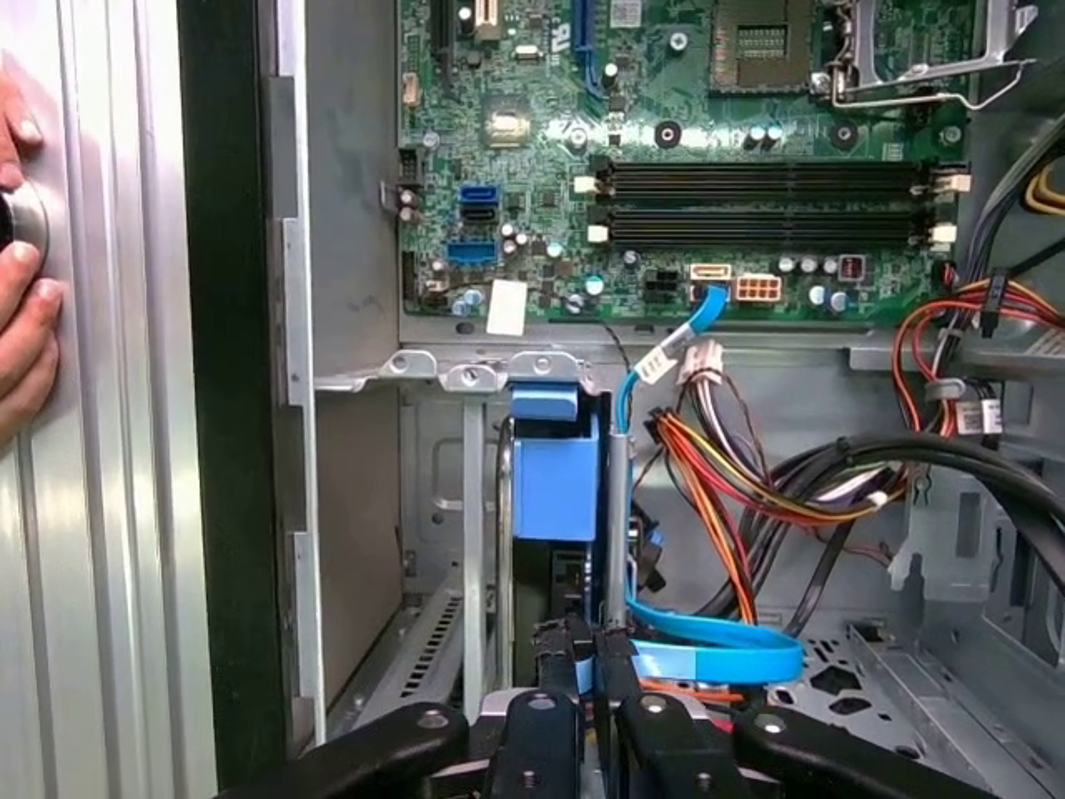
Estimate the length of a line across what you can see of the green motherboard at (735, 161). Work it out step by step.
Actual size ≈ 24.0 cm
Edges: (402, 159), (962, 163)
Size in the image = √((962 − 402)² + (163 − 159)²) = 560 px
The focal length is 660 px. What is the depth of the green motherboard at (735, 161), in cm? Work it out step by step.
Distance from the camera = focal length × actual size / size in the image = 660 × 24.0 / 560 = 28.3 cm
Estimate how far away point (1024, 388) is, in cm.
24.5
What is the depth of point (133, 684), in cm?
36.9
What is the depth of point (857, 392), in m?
0.308
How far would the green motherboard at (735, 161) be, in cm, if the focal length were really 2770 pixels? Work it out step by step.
Distance from the camera = focal length × actual size / size in the image = 2770 × 24.0 / 560 = 118.7 cm
